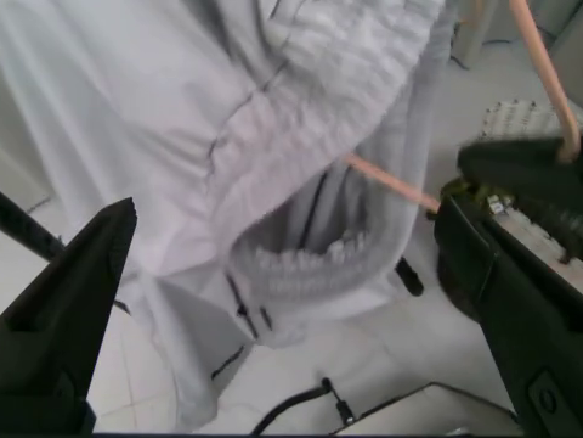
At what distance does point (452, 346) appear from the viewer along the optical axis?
43.65 inches

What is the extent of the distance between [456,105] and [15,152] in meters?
1.511

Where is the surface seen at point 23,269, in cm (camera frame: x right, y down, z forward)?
(-92.0, 17.4, 126.3)

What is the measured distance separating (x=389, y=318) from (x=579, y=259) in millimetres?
511

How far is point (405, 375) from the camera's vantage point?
1.078 m

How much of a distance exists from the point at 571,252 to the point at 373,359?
1.807 ft

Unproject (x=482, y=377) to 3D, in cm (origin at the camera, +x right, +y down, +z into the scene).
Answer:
(49.6, 41.5, 107.1)

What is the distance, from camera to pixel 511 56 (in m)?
1.623

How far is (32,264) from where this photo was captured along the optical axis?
126.2 cm

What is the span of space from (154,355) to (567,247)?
40.54 inches

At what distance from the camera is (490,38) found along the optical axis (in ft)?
5.369

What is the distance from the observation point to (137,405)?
3.468 ft

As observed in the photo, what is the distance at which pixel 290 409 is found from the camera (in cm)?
104.3

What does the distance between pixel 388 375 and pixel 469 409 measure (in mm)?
270

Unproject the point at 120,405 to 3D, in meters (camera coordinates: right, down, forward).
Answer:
(-0.480, 0.526, 1.059)

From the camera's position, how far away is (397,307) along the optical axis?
45.80 inches

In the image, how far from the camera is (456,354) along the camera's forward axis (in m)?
1.099
